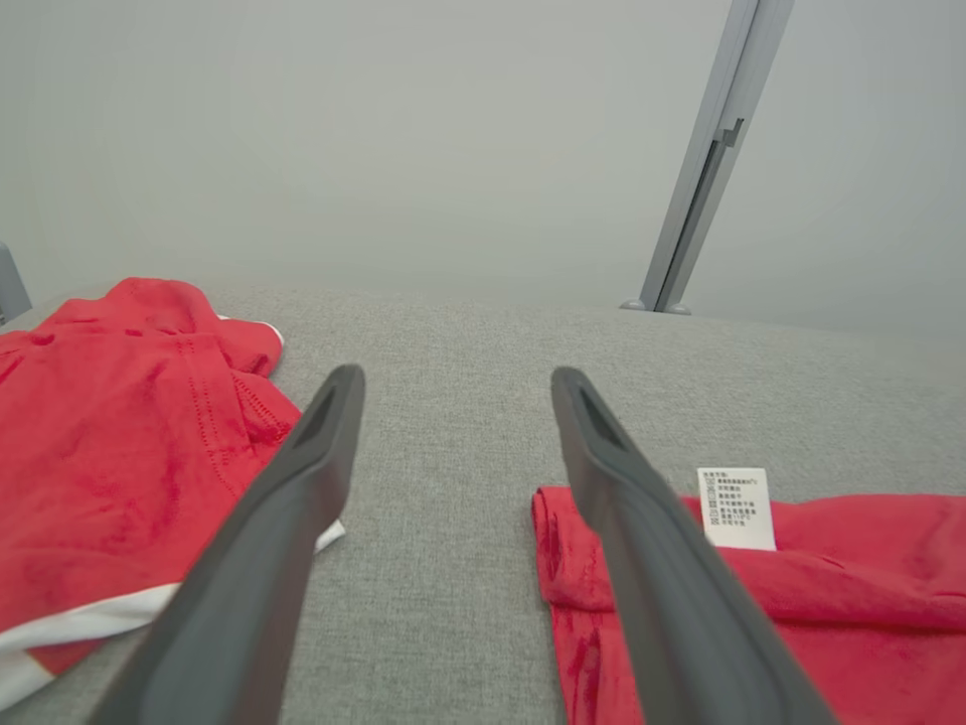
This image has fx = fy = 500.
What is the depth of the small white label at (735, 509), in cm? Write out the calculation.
Real size ≈ 3.1 cm
Edges: (731, 468), (740, 546)
Size in pixels = √((740 − 731)² + (546 − 468)²) = 79 px
Depth = focal length × real size ÷ size in pixels = 500 × 3.1 ÷ 79 = 19.6 cm
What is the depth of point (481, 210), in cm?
67.8
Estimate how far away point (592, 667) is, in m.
0.161
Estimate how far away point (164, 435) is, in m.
0.217
